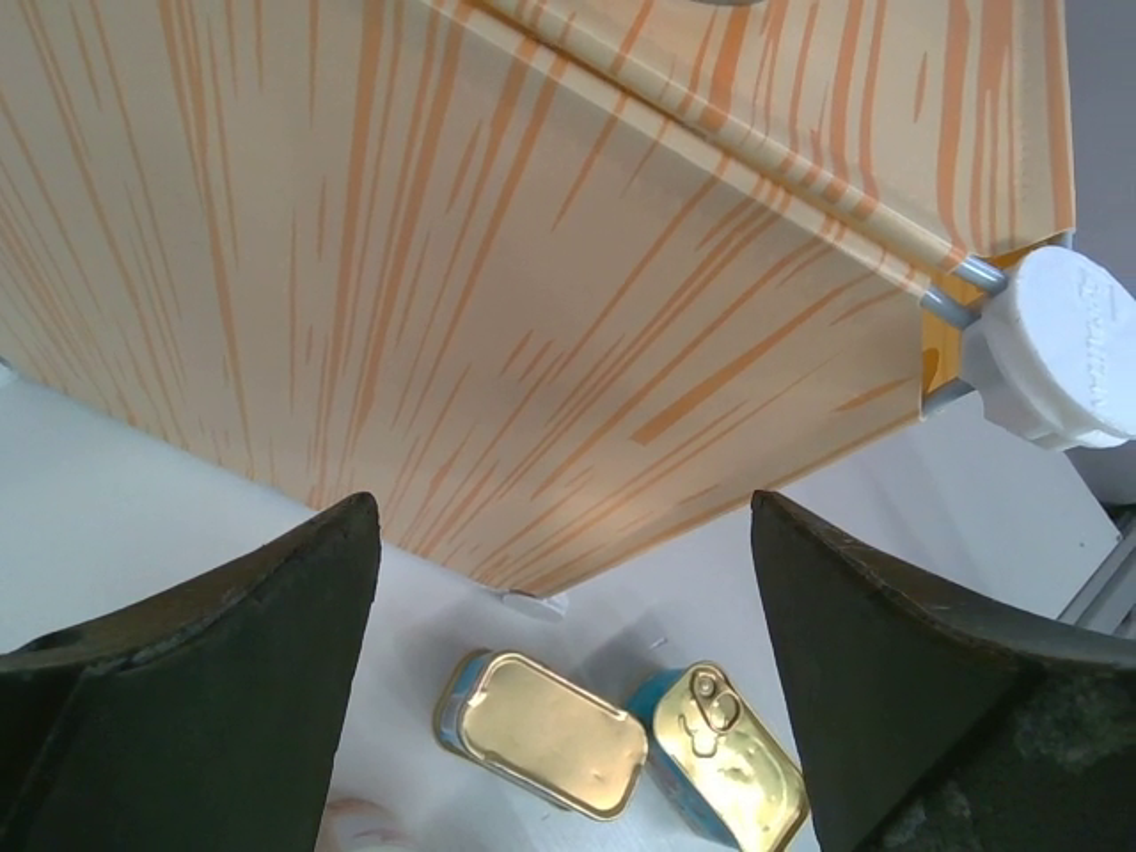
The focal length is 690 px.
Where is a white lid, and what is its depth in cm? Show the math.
Pixel: (1051, 347)
Edge pixels: (1049, 247), (1049, 446)
Span in the image = 446 − 247 = 199 px
Physical span ≈ 3.4 cm
Distance = focal length × physical span ÷ span in the image = 690 × 3.4 ÷ 199 = 11.8 cm
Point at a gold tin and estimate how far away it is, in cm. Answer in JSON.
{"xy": [506, 714], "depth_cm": 32.4}
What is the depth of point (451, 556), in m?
0.35
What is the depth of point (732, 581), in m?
0.45
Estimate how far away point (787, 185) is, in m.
0.11
